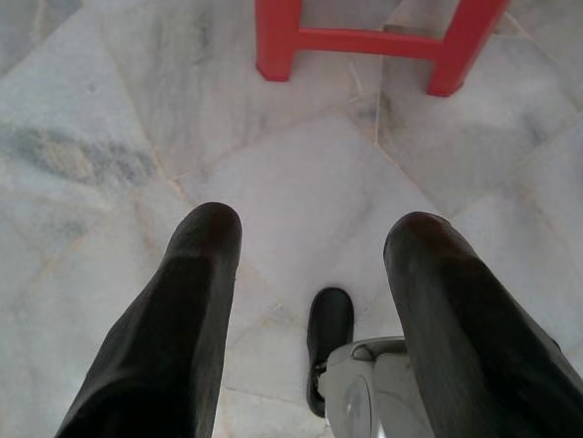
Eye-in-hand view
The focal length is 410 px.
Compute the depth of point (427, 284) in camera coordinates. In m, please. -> It's roughly 0.082 metres from the lens.
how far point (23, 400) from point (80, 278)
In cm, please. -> It's about 21.4 centimetres.
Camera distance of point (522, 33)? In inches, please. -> I'd say 26.3 inches.
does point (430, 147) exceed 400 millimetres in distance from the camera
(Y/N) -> Y.
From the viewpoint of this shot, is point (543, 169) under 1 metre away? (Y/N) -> Y.
